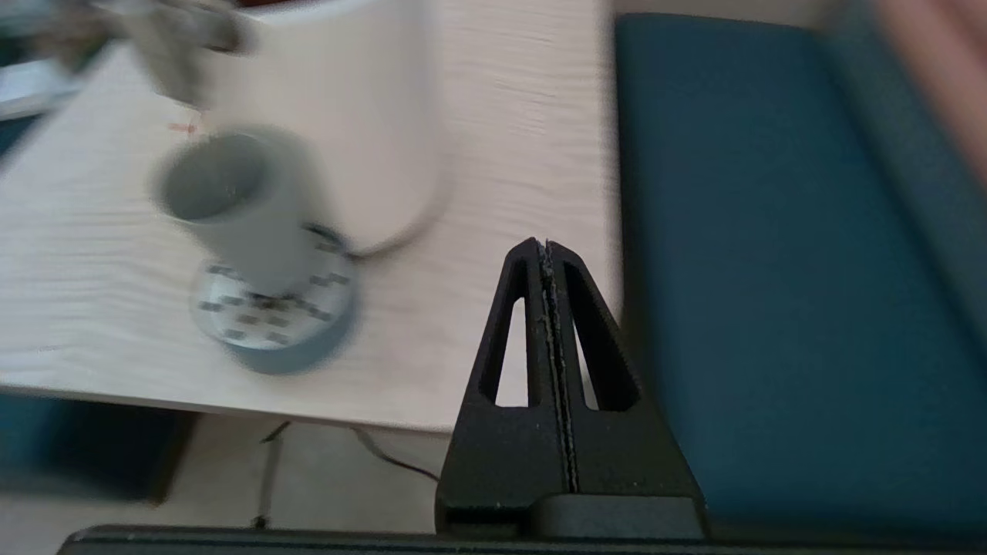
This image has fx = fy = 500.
Operator: Along the viewing direction, how far away is the cup (cm)?
Robot: about 35 cm
Operator: The cup — how wide is it in reality (cm)?
Robot: about 7 cm
